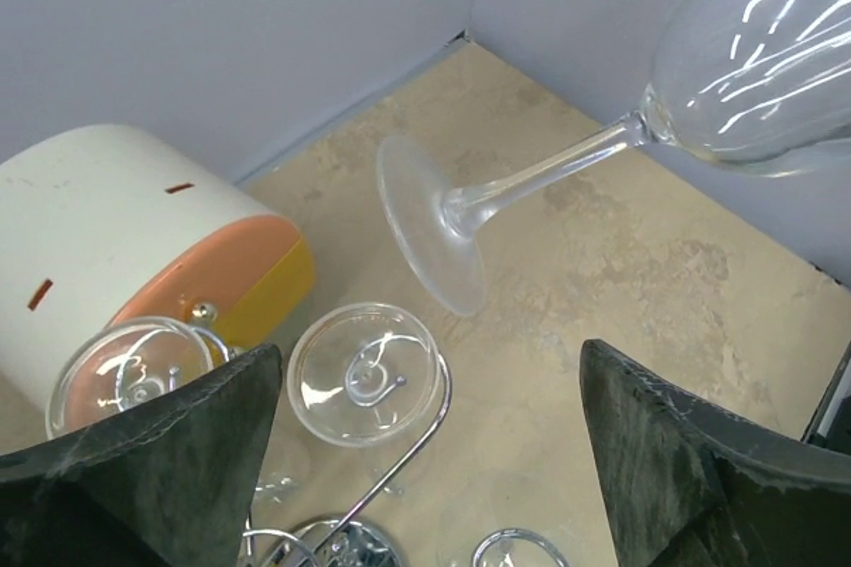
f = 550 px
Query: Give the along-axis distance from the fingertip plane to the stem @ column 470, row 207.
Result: Estimated 5.7 centimeters.
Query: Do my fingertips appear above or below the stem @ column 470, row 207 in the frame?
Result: The fingertips appear below the stem @ column 470, row 207 in the frame.
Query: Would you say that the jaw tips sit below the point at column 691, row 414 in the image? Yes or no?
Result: No.
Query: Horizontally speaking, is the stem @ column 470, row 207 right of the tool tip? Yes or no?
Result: Yes
